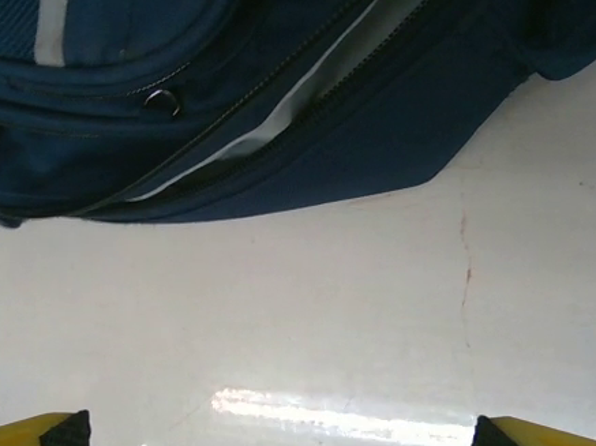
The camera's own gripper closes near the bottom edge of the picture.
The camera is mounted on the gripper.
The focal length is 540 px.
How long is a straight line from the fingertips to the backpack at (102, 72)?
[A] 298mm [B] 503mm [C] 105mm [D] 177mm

C

